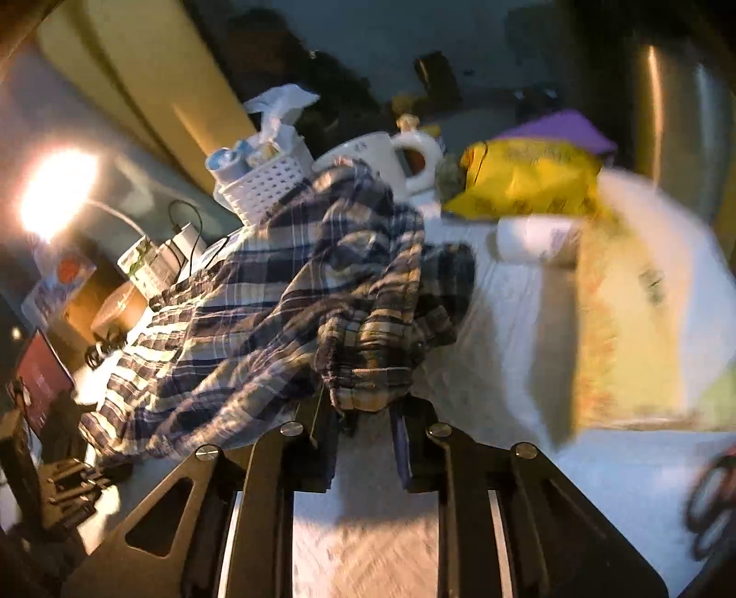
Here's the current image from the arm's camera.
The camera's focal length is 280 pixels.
further back: the point at (331, 434) or the point at (136, 176) ... the point at (136, 176)
depth at the point at (583, 310) ... 10.0 cm
deeper object, the point at (238, 270) vs the point at (460, 462) ... the point at (238, 270)
farther from viewpoint the point at (330, 438) vs the point at (380, 159) ... the point at (380, 159)
line length the point at (330, 438) to the point at (583, 310) ... 11.8 cm
